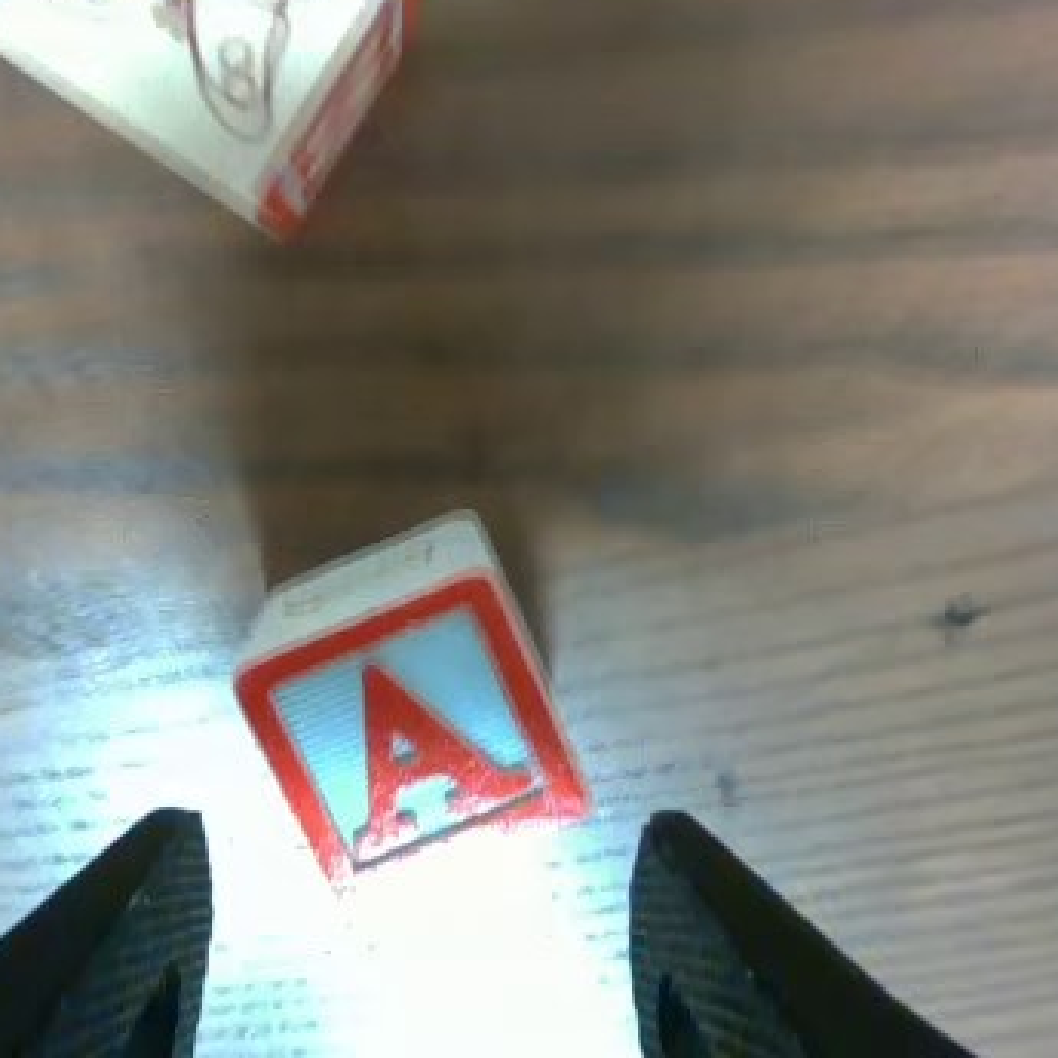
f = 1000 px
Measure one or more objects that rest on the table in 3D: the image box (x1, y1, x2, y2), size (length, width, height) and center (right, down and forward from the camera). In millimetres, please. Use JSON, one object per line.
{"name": "alphabet block", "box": [236, 512, 589, 889], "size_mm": [30, 30, 30], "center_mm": [-14, 17, 117]}

